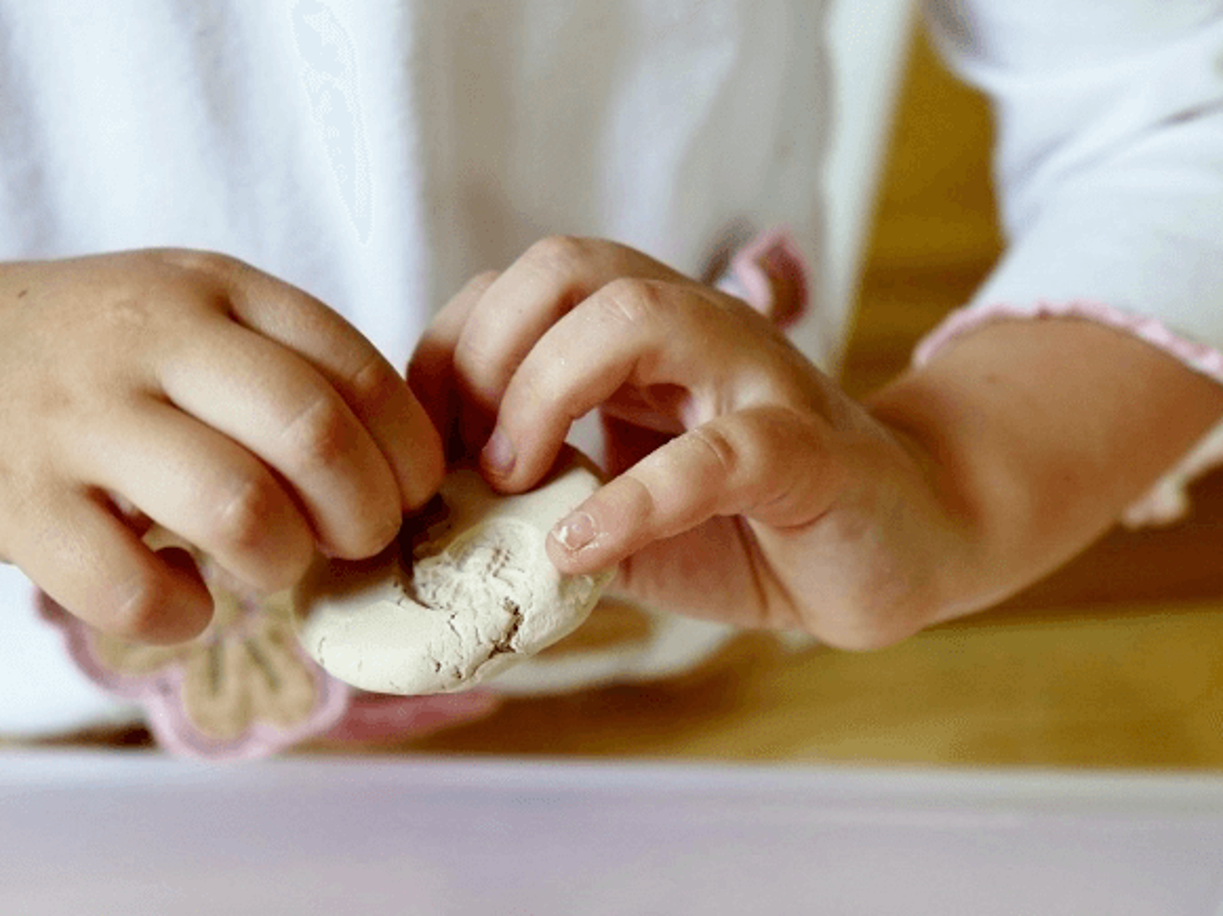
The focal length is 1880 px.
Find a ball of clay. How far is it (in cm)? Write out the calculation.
Position in the image: (451, 590)
Edge pixels: (316, 658), (598, 481)
Size in pixels = sqrt((598 - 316)**2 + (658 - 481)**2) = 333 px
Real size ~ 5.2 cm
Depth = focal length * real size / size in pixels = 1880 * 5.2 / 333 = 29.4 cm
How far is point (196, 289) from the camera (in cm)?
28.2
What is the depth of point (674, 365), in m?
0.29
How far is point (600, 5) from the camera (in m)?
0.37
